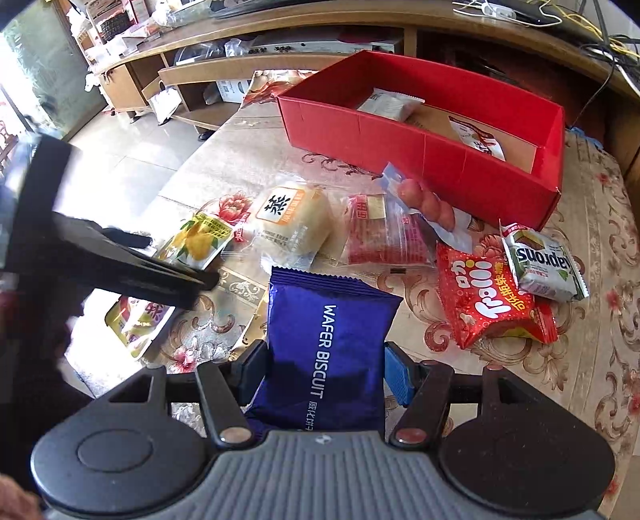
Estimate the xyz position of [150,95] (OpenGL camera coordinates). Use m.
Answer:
(-0.630, 0.664, -0.802)

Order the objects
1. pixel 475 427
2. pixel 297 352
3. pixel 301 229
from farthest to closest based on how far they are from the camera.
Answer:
1. pixel 301 229
2. pixel 297 352
3. pixel 475 427

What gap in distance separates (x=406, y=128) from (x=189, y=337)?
0.24m

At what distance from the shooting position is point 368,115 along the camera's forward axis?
0.744 feet

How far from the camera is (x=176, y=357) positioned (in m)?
0.22

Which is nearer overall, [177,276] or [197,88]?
[177,276]

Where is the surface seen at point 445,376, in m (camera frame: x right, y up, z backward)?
(0.038, -0.030, -0.083)

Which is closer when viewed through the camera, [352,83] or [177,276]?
[177,276]

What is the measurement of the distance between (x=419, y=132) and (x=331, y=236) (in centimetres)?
11.5

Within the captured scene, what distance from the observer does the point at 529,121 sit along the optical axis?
261mm

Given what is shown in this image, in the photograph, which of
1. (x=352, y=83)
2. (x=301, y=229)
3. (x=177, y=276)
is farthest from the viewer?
(x=352, y=83)

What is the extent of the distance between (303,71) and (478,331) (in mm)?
478

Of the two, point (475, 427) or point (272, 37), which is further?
point (272, 37)

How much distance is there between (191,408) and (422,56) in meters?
0.54

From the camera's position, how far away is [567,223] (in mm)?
219

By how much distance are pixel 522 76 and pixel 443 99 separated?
17.4cm

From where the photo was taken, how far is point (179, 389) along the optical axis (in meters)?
0.08

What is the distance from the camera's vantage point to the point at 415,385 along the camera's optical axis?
0.09 m

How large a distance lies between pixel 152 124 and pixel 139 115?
25.0 centimetres

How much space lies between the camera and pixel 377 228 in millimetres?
221

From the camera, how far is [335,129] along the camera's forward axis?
26.2 centimetres

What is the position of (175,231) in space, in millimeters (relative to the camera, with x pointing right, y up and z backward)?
(-157, 48, -285)

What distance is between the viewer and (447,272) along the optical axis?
0.652 feet
